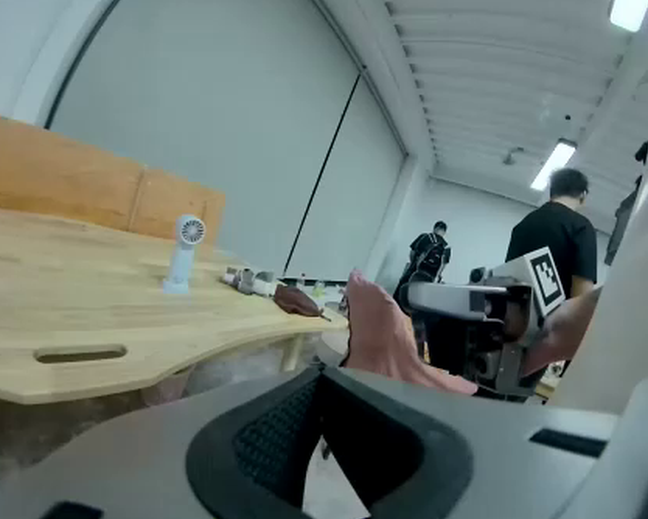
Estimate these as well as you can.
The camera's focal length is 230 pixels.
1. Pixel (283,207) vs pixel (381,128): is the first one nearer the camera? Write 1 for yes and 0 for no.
1
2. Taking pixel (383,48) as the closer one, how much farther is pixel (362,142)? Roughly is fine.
2 feet
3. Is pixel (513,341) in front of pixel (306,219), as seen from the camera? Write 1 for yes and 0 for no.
1
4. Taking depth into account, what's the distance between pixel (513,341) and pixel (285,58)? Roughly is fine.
6 feet
